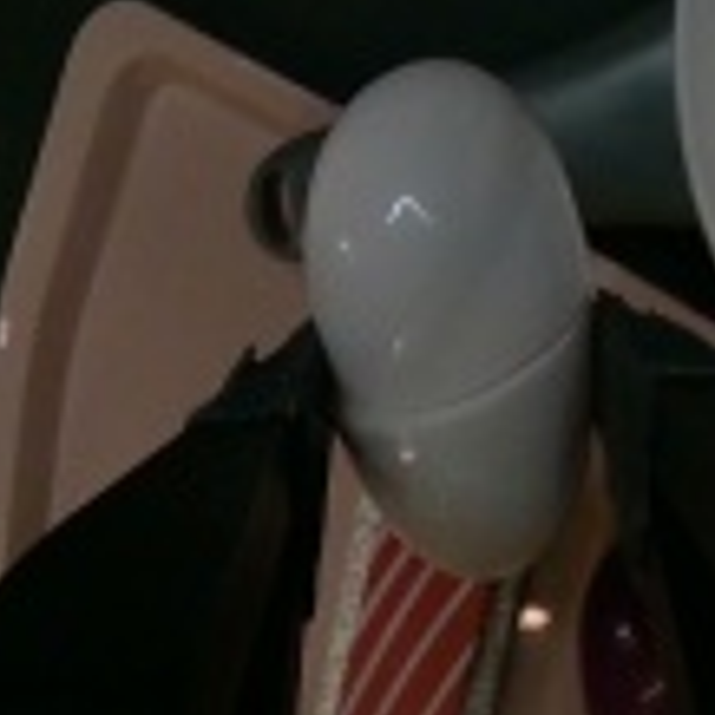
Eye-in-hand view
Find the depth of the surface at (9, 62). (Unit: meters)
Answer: Around 0.251 meters
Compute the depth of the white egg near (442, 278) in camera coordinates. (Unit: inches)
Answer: Around 4.6 inches
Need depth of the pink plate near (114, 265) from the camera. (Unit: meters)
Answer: Around 0.250 meters
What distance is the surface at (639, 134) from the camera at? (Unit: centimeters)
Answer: Around 18.4 centimeters
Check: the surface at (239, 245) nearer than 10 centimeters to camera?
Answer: No
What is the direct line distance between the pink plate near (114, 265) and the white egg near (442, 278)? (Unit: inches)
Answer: Around 5.9 inches
